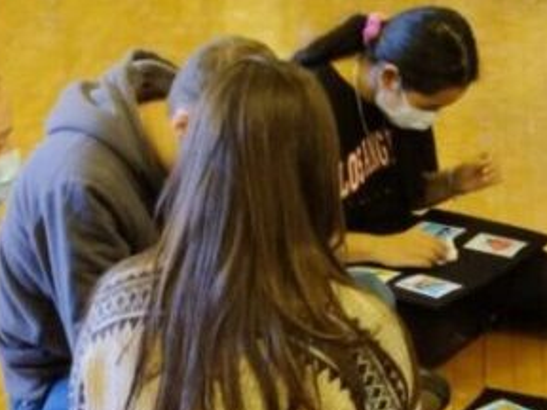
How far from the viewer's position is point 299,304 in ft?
6.19

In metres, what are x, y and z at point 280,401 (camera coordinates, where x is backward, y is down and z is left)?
(-1.86, 0.20, -0.01)

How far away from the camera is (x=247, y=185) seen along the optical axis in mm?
1887

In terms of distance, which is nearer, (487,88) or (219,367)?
(219,367)

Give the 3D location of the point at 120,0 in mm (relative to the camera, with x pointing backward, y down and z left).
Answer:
(-5708, -626, 467)

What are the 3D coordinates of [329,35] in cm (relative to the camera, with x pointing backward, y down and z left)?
(-324, -30, -10)

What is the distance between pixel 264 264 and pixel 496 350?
1719 millimetres

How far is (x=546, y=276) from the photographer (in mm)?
3519

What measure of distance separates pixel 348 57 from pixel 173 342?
4.84 ft

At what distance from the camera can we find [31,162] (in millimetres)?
2841

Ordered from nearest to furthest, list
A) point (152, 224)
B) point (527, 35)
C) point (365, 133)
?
1. point (152, 224)
2. point (365, 133)
3. point (527, 35)

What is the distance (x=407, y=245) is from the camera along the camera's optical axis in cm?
345

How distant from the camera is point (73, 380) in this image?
205cm

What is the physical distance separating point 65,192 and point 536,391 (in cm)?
106

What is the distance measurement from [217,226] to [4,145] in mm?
704

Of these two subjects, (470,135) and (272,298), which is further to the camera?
(470,135)

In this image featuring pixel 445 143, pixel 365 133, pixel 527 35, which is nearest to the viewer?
pixel 365 133

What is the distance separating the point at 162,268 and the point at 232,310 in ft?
0.32

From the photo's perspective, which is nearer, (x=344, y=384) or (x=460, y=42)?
(x=344, y=384)

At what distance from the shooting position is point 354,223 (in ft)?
11.4

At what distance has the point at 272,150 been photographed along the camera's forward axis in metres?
1.90

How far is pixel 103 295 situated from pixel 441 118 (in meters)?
2.75

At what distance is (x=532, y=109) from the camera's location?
472 cm
